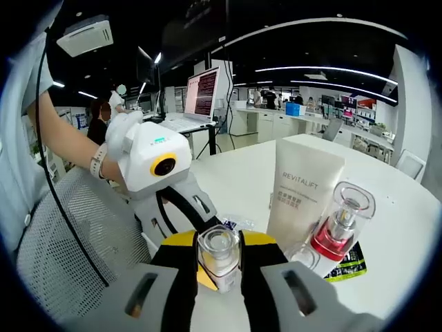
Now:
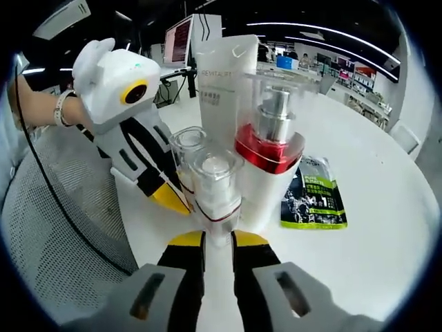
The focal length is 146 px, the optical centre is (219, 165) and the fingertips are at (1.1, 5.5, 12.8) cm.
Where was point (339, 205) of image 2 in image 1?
[359, 256]
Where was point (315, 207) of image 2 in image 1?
[341, 262]
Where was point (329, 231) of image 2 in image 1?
[353, 278]
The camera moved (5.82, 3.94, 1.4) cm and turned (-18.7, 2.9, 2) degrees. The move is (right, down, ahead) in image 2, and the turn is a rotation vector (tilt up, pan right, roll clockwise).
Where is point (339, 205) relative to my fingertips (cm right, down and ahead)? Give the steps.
Same point in image 1: (359, 256)
Lens distortion: too large to triangulate
Depth by eye ≈ 16.7 cm
Right of the camera ≈ 19.0 cm
Down from the camera ≈ 6.3 cm
Offset = (right, down, depth) - fingertips = (19.0, 6.3, 16.7) - (1.1, 5.5, 12.8) = (17.9, 0.8, 3.9) cm
Between the fingers? no
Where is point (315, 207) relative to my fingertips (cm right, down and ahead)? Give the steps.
Same point in image 1: (341, 262)
Lens distortion: too large to triangulate
Depth by eye ≈ 17.3 cm
Right of the camera ≈ 13.9 cm
Down from the camera ≈ 6.0 cm
Offset = (right, down, depth) - fingertips = (13.9, 6.0, 17.3) - (1.1, 5.5, 12.8) = (12.8, 0.5, 4.5) cm
Between the fingers? no
